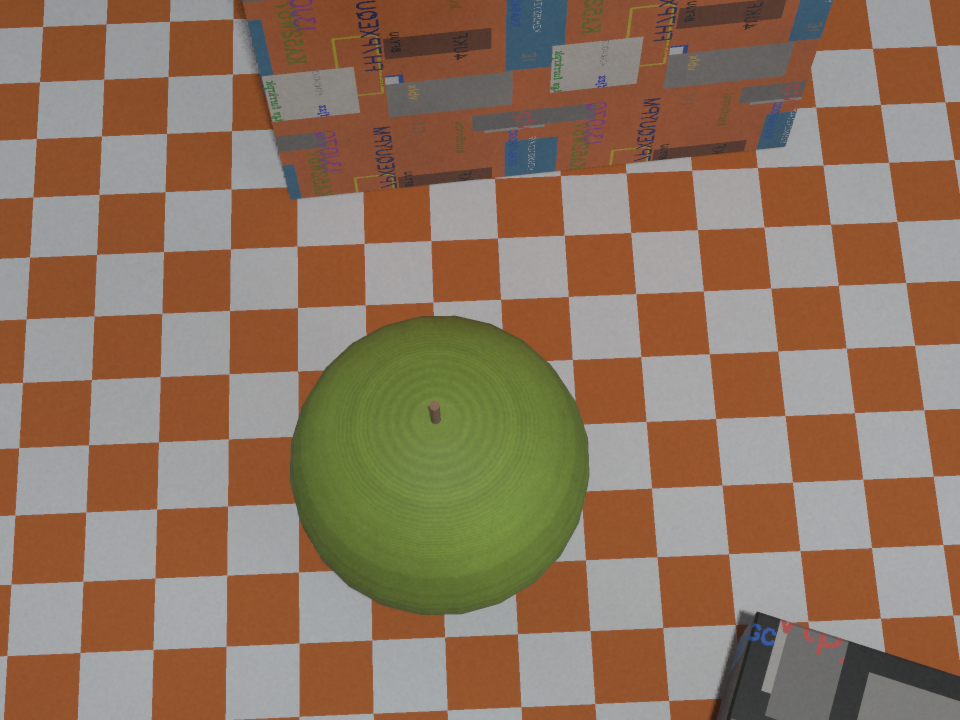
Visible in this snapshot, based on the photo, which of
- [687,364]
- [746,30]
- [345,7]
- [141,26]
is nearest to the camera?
[345,7]

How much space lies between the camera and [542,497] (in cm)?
43.4

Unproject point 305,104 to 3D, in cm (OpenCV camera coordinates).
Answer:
(-4.8, -7.0, 47.9)

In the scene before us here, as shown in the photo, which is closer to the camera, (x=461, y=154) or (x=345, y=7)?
(x=345, y=7)

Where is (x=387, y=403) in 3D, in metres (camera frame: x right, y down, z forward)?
(-0.023, 0.011, 0.431)

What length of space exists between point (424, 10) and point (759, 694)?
7.57 inches

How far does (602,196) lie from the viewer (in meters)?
0.531

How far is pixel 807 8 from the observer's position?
1.517ft

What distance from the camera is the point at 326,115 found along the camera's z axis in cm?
48.6

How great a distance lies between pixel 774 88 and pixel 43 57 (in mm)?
228

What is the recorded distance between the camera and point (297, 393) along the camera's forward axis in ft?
1.668

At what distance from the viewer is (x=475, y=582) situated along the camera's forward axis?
0.436 m

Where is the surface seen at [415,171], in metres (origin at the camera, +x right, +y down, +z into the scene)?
(-0.019, -0.056, 0.523)

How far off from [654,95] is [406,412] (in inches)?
5.11

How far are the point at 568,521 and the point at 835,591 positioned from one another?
0.292 feet

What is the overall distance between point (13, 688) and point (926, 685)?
0.798 feet

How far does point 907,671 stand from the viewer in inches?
17.41

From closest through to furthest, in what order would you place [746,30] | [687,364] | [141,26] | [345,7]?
[345,7] → [746,30] → [687,364] → [141,26]

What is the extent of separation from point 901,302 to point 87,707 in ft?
0.855

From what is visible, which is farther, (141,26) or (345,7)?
(141,26)

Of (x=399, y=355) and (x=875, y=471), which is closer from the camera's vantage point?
(x=399, y=355)

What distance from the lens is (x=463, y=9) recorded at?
0.444m

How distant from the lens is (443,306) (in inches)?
20.40
